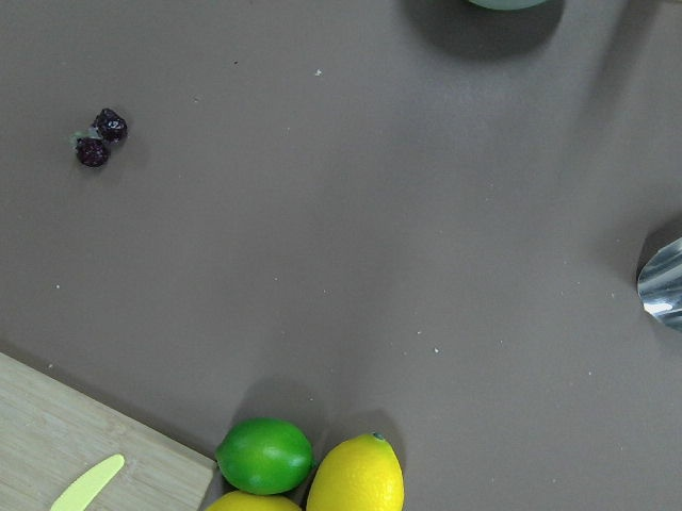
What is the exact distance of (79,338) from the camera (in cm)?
41.7

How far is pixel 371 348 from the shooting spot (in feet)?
1.304

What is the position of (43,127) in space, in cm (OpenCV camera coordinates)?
(-26.1, -11.1, 42.8)

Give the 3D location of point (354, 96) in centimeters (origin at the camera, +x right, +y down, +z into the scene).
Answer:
(1.0, -13.1, 40.9)

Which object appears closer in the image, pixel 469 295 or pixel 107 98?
pixel 469 295

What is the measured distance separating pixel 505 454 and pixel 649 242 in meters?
0.201

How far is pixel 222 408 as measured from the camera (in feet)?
1.326

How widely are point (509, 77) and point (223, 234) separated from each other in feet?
0.879

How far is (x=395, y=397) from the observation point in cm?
39.4

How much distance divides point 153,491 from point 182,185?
0.247 meters

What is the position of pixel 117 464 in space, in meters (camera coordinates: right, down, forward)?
(-0.178, 0.167, 0.390)

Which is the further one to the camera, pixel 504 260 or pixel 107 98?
pixel 107 98

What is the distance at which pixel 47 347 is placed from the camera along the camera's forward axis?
0.418 meters

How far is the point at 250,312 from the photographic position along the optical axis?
16.01 inches

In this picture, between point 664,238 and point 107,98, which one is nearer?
point 664,238

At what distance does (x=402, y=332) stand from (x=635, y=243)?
19.6 cm

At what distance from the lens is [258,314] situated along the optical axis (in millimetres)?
406

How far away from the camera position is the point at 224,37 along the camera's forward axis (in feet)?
1.378

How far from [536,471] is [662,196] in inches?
9.32

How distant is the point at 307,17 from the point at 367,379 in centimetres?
30.5

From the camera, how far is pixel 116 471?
39.0 cm
